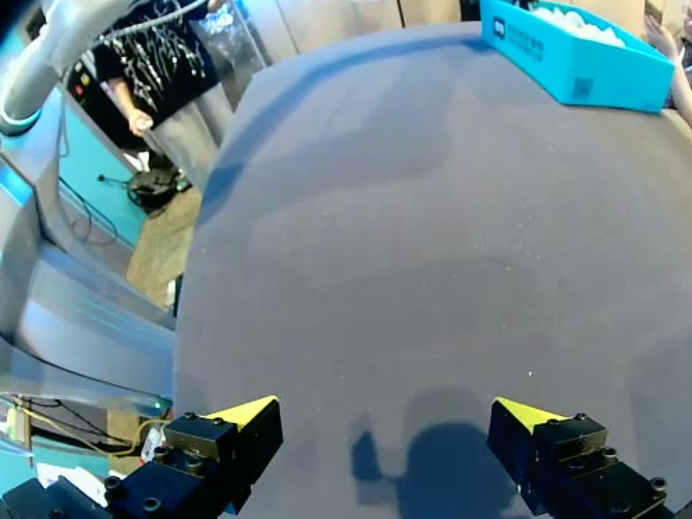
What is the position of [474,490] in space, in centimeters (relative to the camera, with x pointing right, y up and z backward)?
(9.8, -18.5, -16.4)

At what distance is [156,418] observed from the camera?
2.063 feet

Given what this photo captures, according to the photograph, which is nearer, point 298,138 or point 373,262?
point 373,262

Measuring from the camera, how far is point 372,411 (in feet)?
0.743

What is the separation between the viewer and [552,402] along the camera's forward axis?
0.178 metres

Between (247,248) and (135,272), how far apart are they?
213.8 centimetres

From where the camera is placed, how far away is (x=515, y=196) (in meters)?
0.286

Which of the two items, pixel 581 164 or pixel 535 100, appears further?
pixel 535 100

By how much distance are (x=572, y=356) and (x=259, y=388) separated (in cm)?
30.3

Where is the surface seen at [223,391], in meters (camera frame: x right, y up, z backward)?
(-0.140, -0.140, -0.281)

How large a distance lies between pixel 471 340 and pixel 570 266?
131 mm

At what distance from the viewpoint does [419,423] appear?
20.9 centimetres

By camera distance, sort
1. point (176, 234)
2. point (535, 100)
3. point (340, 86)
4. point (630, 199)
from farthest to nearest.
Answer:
1. point (176, 234)
2. point (340, 86)
3. point (535, 100)
4. point (630, 199)

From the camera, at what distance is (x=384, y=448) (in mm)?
207

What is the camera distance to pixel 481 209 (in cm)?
29.1

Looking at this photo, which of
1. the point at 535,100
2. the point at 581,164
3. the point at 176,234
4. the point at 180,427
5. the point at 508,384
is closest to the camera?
the point at 180,427

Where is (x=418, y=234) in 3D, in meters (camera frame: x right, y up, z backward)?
(0.075, 0.027, -0.299)

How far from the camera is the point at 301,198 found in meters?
0.383

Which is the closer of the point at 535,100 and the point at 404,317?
the point at 404,317

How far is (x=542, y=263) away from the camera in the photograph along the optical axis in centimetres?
24.0

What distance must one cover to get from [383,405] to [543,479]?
0.188 m

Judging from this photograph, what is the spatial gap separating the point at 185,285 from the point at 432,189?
356mm

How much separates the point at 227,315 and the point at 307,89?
0.512 metres
